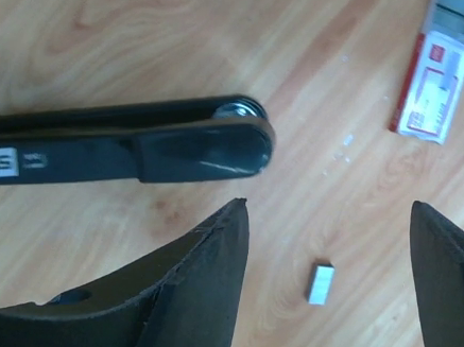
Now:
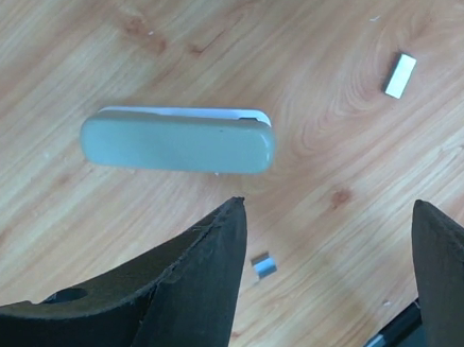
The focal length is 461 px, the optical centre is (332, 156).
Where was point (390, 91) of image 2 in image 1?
[313, 300]
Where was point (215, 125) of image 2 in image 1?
out of view
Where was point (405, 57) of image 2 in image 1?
[321, 269]
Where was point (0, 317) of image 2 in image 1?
on the gripper
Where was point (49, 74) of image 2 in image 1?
out of view
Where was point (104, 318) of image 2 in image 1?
on the gripper
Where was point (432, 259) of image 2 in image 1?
on the gripper
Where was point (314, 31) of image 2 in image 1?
hidden
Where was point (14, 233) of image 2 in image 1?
out of view
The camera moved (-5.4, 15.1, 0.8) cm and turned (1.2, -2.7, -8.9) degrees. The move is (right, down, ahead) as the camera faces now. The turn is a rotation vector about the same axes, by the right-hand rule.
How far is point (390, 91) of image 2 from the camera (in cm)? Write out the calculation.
Same point in image 1: (313, 300)
Lens distortion: small
Corrected for the turn = (313, 300) rotated by (-1.2, 2.7, 8.9) degrees = (312, 307)
Parallax in y = 307 - 91 = 216 px
Pixels from centre = 307 - 156 = 151 px
Depth = (focal length * move down - pixels from centre * move ahead) / parallax = (461 * 15.1 - 151 * 0.8) / 216 = (6961.1 - 120.8) / 216 = 6840.3 / 216 = 31.7 cm
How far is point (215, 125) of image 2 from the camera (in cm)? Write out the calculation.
Same point in image 1: out of view, so can't triangulate
Estimated depth: about 24.7 cm
